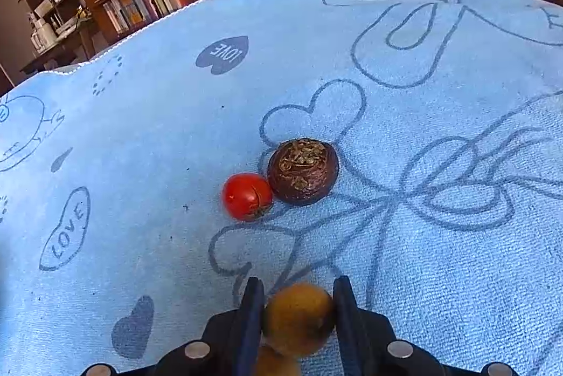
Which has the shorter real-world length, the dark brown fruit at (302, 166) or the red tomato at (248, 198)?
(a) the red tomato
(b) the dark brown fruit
(a) the red tomato
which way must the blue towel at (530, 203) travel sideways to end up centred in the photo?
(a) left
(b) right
(a) left
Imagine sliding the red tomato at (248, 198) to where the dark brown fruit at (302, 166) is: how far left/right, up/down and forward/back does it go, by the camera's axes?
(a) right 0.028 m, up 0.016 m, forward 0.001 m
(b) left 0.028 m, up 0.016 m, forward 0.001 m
(a) right 0.028 m, up 0.016 m, forward 0.001 m
